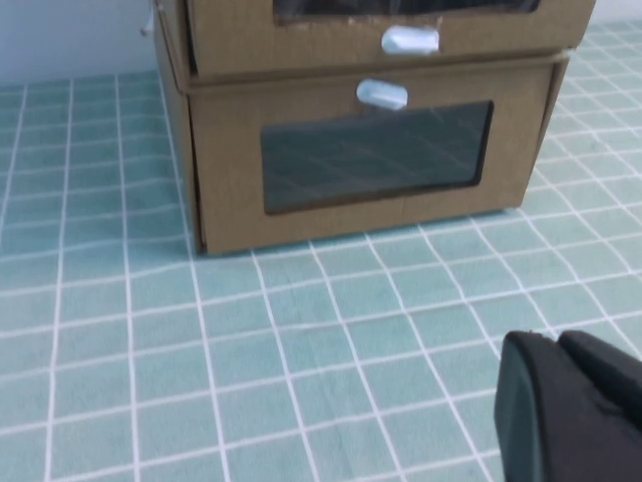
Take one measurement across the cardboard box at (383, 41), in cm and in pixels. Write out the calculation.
True span ≈ 27.1 cm
Opposite edges: (175, 41), (580, 41)
Span in the image = 580 − 175 = 405 px
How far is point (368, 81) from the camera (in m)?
0.394
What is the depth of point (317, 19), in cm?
36.1
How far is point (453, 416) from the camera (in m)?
0.363
